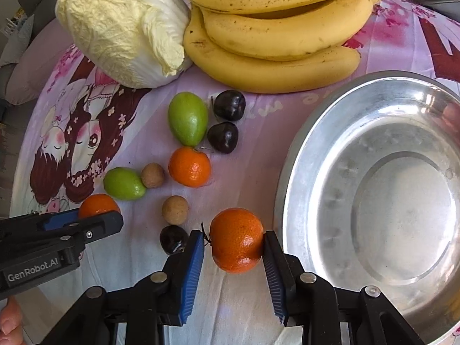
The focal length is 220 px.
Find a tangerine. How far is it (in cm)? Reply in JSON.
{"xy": [237, 232], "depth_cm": 11.2}
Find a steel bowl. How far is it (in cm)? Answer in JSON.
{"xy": [391, 197], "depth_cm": 14.7}
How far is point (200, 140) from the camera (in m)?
0.198
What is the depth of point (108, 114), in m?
0.262
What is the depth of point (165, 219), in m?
0.191
